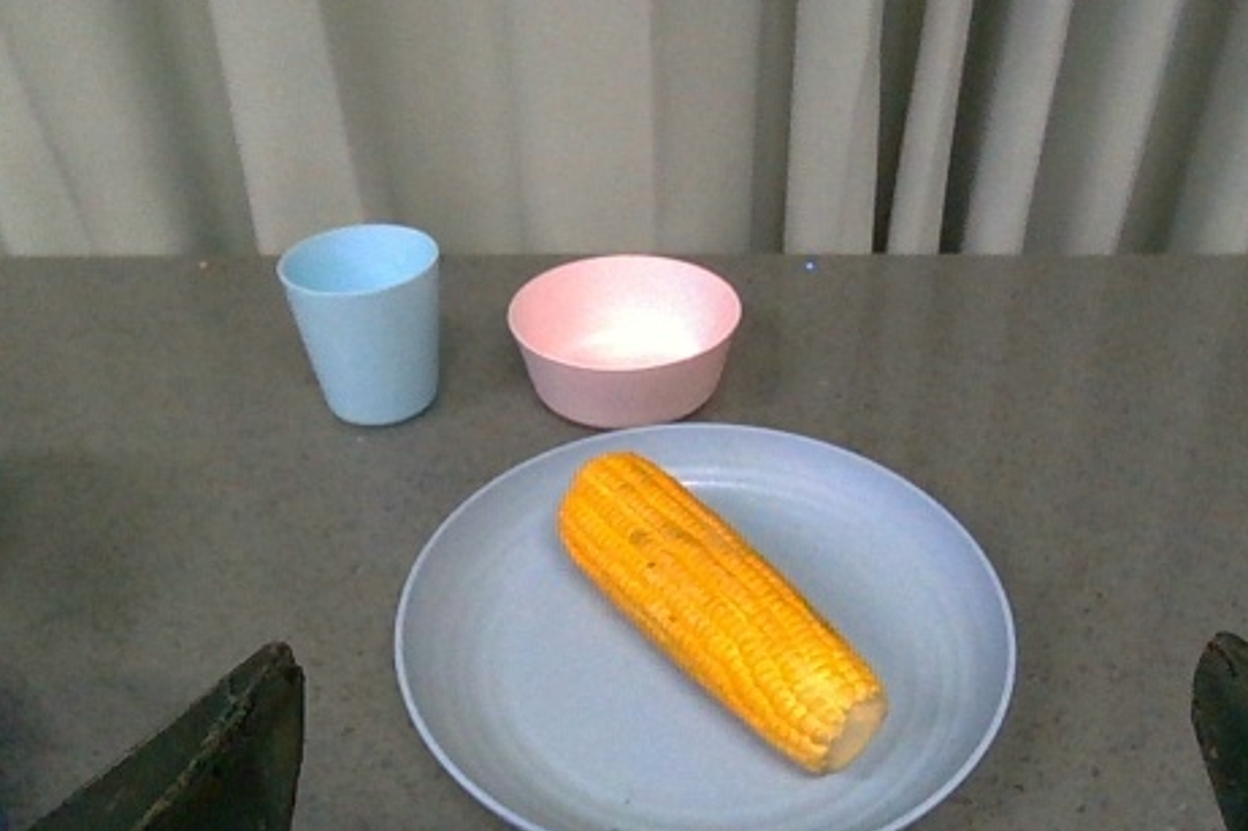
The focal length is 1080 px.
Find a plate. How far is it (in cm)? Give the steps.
Position in the image: (523, 699)
Edge pixels: (396, 652), (1019, 652)
Apparent span = 1019 - 396 = 623 px
Real span ≈ 21.6 cm
Depth = focal length * real span / apparent span = 1080 * 21.6 / 623 = 37.4 cm
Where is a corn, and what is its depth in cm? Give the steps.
Position in the image: (716, 607)
Edge pixels: (675, 661), (767, 562)
Apparent span = sqrt((767 - 675)^2 + (661 - 562)^2) = 135 px
Real span ≈ 4.7 cm
Depth = focal length * real span / apparent span = 1080 * 4.7 / 135 = 37.6 cm
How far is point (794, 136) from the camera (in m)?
0.675
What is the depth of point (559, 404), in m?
0.538
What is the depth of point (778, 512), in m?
0.471
